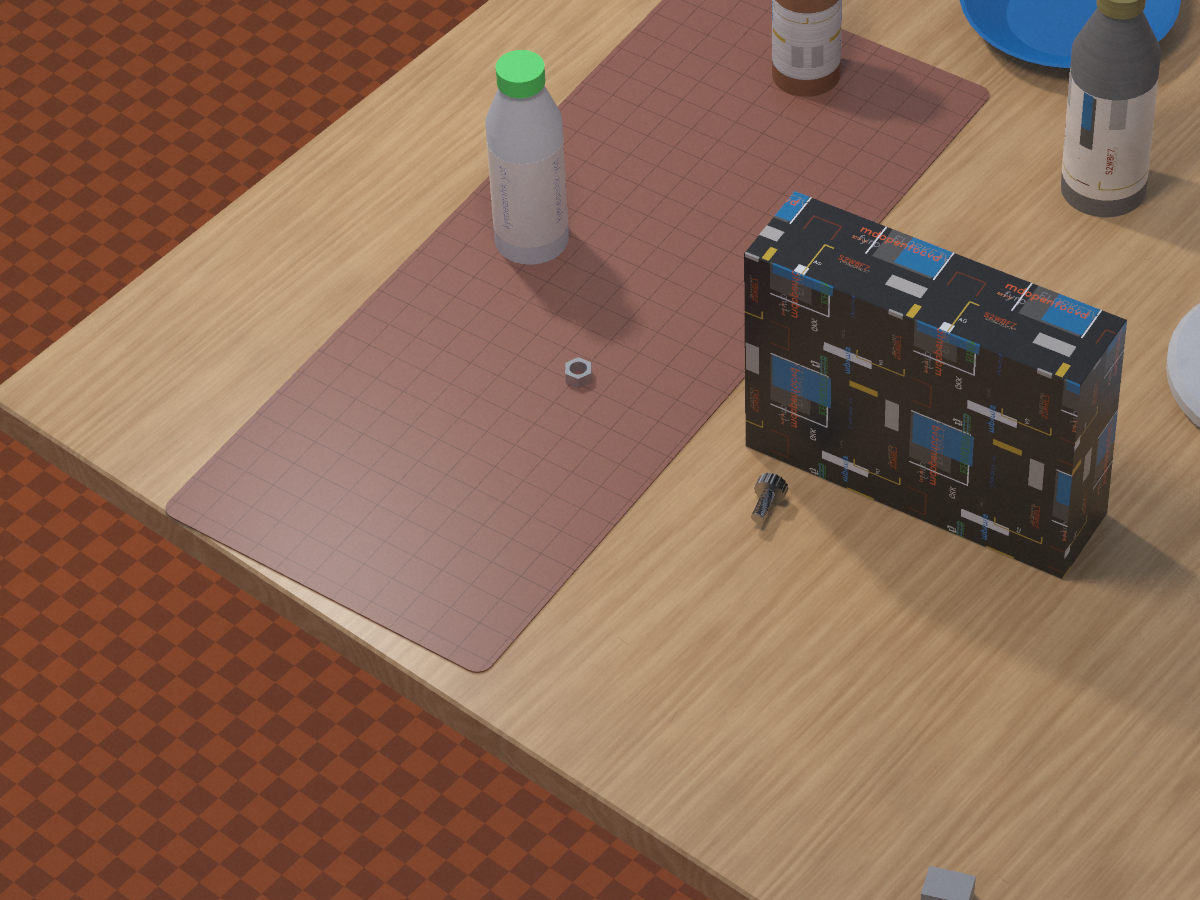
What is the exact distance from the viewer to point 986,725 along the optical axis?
205.5 centimetres

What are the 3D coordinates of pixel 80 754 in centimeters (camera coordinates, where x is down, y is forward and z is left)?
(27.4, 325.9, 46.7)

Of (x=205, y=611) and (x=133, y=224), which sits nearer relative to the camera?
(x=205, y=611)

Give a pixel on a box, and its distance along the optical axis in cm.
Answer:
(931, 382), 207.0 cm

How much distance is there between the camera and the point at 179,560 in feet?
11.19

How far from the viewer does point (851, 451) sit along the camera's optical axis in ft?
7.06

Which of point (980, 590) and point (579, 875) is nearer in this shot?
point (980, 590)

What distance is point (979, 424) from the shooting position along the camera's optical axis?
2.07 metres

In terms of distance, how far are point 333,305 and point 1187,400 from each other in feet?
1.77

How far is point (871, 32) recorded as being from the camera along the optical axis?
2.46 meters

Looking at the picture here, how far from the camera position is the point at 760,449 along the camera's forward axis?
2.20 meters

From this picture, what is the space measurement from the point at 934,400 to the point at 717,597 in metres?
0.17

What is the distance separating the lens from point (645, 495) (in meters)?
2.18

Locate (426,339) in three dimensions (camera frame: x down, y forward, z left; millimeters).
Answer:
(-69, 2274, 109)

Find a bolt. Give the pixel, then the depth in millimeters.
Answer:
(768,494), 2162 millimeters

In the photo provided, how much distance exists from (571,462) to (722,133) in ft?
1.00

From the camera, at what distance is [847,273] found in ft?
6.79

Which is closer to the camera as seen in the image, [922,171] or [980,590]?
[980,590]

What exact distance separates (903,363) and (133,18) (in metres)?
2.03
